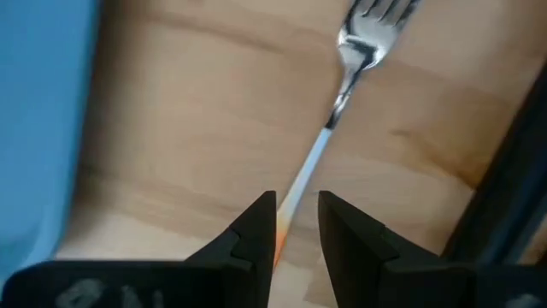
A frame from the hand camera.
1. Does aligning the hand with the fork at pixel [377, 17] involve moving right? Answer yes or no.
yes
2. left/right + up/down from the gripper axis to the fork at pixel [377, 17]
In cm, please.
right by 3.7 / up by 7.0
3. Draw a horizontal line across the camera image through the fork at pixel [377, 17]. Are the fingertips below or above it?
below
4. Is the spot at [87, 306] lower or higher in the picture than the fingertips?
lower
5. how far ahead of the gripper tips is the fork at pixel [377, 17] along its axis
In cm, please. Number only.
4.3
